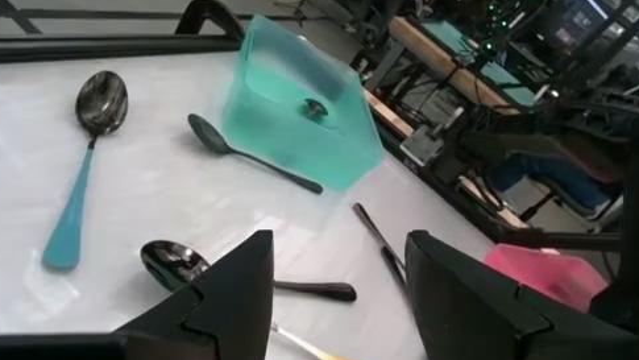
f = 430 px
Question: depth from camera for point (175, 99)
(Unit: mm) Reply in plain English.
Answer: From the viewpoint of this photo, point (175, 99) is 455 millimetres away.

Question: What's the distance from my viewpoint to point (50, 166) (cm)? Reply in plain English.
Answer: Along the camera's viewing axis, point (50, 166) is 29.8 centimetres out.

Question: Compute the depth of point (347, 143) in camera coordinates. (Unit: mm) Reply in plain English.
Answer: Seen from the camera, point (347, 143) lies at a depth of 477 millimetres.

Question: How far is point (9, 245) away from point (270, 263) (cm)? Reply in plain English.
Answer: The distance of point (9, 245) from point (270, 263) is about 22.7 centimetres.

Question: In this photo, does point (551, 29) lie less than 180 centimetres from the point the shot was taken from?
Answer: No

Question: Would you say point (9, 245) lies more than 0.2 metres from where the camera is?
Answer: Yes

